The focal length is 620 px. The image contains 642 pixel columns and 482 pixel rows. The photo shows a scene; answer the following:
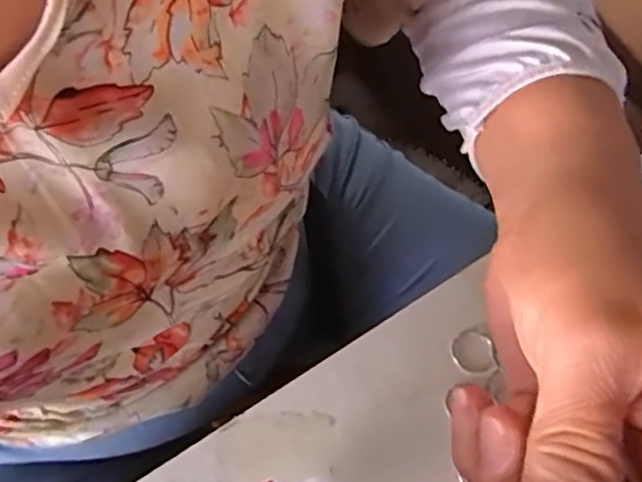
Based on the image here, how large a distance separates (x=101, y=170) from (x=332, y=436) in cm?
21.5

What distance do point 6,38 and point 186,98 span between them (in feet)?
0.202

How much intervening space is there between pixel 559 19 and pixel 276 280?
0.213m

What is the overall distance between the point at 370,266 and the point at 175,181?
260 millimetres

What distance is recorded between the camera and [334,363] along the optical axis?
36.1 centimetres

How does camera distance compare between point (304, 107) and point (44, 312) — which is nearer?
point (44, 312)

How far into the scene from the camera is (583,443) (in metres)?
0.150

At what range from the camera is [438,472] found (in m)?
0.337

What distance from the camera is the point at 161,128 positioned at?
0.204 metres

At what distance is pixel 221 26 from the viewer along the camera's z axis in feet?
0.688

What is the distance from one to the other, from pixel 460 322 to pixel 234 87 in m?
0.216

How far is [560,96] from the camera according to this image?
225 mm

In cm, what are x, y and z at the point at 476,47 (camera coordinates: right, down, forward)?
(6.6, -8.3, 26.4)

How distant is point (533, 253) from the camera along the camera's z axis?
0.572 ft

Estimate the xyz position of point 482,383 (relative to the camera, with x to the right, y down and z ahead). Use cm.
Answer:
(9.1, 8.1, 36.3)

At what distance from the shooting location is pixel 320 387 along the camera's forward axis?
0.357 meters

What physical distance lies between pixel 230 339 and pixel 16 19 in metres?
0.238

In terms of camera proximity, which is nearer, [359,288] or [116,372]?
[116,372]

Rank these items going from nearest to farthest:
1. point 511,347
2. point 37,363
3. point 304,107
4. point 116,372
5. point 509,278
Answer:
1. point 509,278
2. point 511,347
3. point 37,363
4. point 304,107
5. point 116,372

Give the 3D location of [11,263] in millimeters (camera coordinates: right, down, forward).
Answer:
(-101, 7, 196)

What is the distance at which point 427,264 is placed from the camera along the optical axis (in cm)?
44.7

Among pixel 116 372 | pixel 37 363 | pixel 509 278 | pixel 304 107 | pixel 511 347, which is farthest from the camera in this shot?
pixel 116 372

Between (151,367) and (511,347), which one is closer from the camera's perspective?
(511,347)
